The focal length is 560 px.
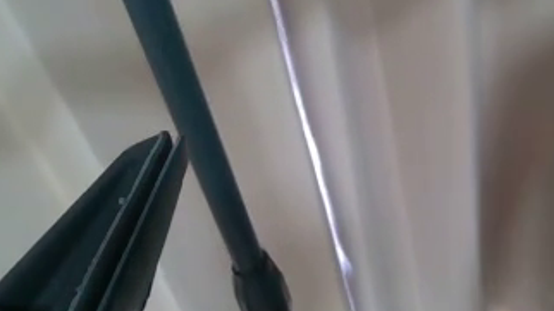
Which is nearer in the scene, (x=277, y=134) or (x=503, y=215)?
(x=277, y=134)

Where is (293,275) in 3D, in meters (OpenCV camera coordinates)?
(0.024, 0.162, 0.751)

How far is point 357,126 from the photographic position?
0.619 meters

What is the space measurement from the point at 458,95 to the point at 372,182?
6.03 inches

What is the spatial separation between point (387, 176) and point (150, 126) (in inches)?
12.00

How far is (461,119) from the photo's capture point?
63.8 centimetres

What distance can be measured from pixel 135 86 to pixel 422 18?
29.6 centimetres

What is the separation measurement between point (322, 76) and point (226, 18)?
0.109 meters

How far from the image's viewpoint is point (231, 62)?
0.543m

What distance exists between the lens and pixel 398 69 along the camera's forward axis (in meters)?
0.615

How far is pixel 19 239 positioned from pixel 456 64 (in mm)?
505

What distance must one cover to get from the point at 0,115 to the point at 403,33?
1.306 ft

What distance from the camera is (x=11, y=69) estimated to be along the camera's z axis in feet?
1.691

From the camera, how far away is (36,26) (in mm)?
496

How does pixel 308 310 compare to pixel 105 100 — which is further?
pixel 308 310

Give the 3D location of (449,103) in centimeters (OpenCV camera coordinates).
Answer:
(20.2, -6.1, 63.1)

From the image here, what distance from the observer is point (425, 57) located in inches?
23.54

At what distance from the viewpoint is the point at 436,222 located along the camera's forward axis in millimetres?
776

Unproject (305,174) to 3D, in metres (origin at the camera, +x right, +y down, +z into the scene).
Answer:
(0.034, 0.021, 0.628)

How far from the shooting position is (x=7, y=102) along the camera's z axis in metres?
0.534

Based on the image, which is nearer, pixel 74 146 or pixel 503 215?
pixel 74 146
